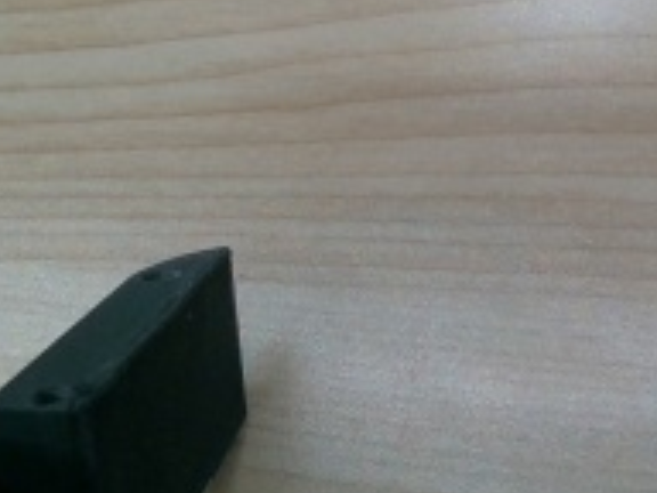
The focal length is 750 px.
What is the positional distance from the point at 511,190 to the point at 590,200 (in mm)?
12

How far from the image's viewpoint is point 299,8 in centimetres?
14.1

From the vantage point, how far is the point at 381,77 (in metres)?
0.13

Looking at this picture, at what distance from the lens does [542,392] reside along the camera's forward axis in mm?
99

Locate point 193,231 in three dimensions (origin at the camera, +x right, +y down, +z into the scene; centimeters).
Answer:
(-2.0, -0.2, 12.1)

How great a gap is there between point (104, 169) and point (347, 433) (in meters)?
0.06

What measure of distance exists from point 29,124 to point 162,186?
28 mm

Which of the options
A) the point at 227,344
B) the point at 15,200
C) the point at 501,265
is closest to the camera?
the point at 227,344

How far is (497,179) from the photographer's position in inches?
4.57

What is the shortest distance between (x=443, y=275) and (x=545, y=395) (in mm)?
23

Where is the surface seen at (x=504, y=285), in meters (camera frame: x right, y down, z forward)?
(0.026, 0.006, 0.107)

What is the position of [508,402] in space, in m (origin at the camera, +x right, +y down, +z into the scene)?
(0.025, 0.021, 0.099)

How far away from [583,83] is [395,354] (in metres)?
0.06

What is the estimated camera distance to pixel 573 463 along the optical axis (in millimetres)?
93

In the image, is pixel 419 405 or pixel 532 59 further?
pixel 532 59

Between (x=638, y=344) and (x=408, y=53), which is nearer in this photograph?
(x=638, y=344)

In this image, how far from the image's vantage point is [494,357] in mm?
102

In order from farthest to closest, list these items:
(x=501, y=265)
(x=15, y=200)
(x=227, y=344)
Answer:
(x=15, y=200)
(x=501, y=265)
(x=227, y=344)

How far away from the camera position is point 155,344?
0.07m

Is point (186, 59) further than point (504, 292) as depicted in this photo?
Yes

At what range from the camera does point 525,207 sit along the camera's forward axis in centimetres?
11.3

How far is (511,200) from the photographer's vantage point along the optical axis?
0.11 metres

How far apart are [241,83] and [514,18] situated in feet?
0.17
